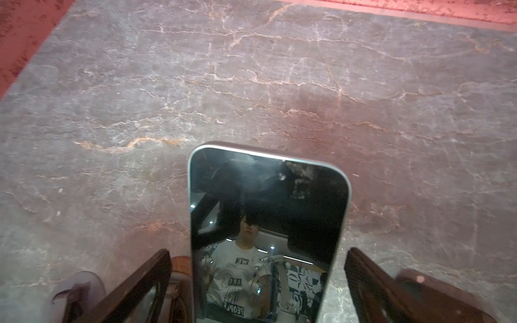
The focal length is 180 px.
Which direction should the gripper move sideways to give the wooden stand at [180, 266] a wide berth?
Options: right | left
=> right
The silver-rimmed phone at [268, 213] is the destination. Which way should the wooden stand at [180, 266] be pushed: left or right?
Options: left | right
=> right
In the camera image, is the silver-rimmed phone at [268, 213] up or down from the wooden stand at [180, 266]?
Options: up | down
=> up
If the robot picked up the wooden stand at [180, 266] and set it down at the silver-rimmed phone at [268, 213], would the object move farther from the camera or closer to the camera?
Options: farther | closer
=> closer
